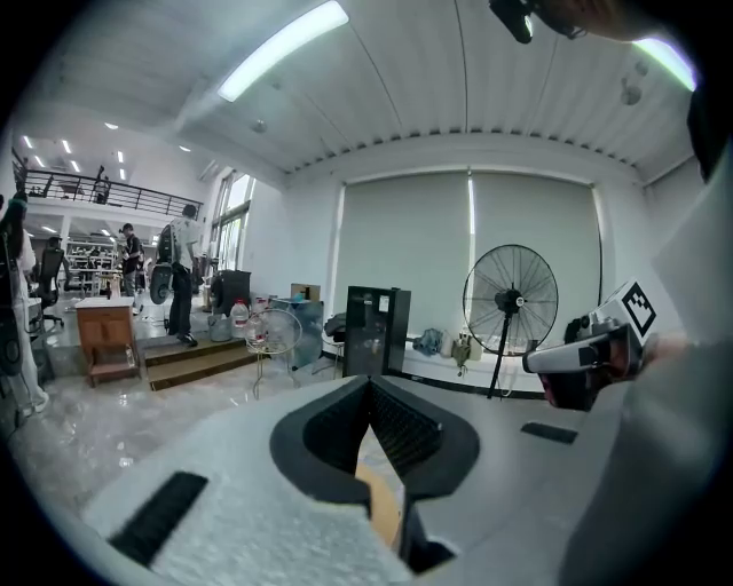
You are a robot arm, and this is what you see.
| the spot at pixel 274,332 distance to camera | 1.97 m |
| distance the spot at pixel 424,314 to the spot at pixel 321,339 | 1.38 m |
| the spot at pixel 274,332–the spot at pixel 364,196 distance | 2.20 m |
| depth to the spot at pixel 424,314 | 1.97 m |
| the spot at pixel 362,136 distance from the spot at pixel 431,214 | 1.32 m |
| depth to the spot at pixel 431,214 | 1.92 m |
